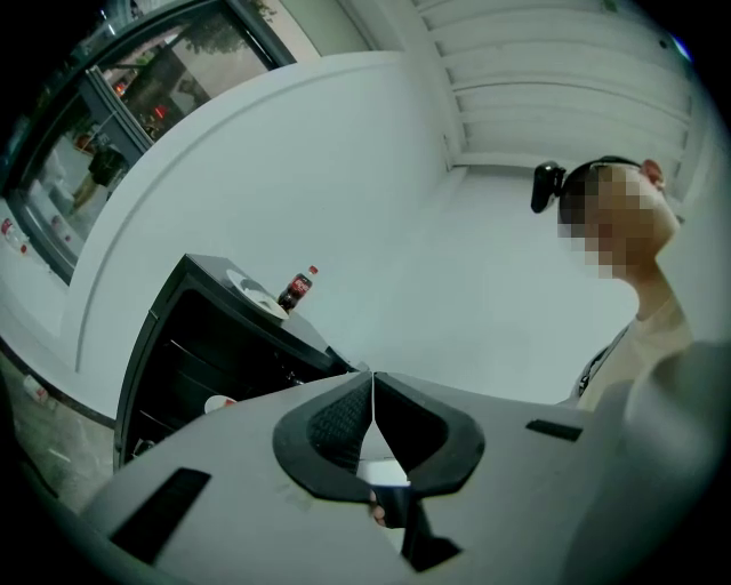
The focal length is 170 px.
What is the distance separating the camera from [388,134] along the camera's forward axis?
0.775 m

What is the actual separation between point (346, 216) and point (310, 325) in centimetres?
52.0

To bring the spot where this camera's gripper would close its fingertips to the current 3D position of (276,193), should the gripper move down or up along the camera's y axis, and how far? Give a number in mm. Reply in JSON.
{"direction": "up", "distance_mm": 410}

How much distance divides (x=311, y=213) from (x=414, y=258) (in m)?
0.594

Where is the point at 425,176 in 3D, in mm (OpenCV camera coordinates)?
(418, -841, 1098)

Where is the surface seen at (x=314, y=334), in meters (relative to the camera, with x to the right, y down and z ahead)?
(-0.161, 0.130, 0.493)

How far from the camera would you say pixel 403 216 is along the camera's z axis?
105.1 centimetres

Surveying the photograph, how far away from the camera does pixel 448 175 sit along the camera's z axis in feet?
4.160

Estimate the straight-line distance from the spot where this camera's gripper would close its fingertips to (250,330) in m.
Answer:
0.250

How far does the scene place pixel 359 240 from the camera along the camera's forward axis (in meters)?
0.868

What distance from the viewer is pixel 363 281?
37.04 inches

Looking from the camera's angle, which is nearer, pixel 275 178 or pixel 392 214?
pixel 275 178

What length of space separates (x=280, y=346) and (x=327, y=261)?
1.802ft

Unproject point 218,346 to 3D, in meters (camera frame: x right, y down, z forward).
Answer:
(-0.294, 0.110, 0.267)

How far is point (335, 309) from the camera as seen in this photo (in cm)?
88.0

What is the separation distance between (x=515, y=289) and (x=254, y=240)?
42.50 inches

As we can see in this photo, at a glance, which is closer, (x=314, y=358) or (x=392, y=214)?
(x=314, y=358)

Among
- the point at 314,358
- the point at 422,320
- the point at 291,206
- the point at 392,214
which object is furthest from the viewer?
the point at 392,214

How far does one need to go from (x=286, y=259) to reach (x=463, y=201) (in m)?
1.206

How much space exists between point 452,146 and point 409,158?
68.5 centimetres

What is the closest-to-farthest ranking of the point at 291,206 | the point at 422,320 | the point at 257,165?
the point at 257,165 → the point at 291,206 → the point at 422,320

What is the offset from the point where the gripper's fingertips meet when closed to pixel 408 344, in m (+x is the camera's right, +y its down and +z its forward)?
(0.163, 0.178, 0.602)

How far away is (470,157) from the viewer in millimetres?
1169

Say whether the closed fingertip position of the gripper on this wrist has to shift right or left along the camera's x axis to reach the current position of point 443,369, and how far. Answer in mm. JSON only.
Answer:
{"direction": "right", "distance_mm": 282}

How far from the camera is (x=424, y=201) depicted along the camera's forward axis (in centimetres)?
116.3

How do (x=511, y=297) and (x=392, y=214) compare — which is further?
(x=392, y=214)

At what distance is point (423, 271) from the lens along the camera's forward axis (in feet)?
2.907
